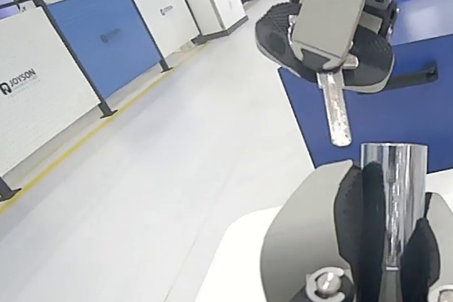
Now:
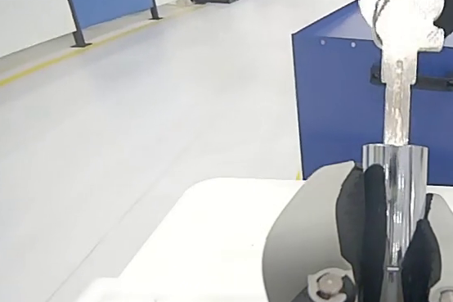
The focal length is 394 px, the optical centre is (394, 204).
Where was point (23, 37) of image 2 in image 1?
[56, 120]
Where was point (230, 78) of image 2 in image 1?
[246, 107]
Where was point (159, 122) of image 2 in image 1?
[193, 166]
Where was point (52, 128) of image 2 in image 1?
[104, 197]
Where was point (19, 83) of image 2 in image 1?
[65, 163]
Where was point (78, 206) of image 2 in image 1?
[144, 261]
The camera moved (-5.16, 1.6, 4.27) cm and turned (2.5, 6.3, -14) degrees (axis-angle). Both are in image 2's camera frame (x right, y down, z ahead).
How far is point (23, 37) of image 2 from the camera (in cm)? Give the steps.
In image 1: (56, 120)
Lens distortion: too large to triangulate
Depth by eye ≈ 287.0 cm
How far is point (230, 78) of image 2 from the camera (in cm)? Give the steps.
In image 1: (246, 107)
Lens distortion: small
Corrected for the turn = (246, 107) rotated by (-2.5, -6.3, 14) degrees = (224, 82)
Parallax in x = 224 − 230 = -6 px, too small to triangulate
Depth by eye ≈ 288.1 cm
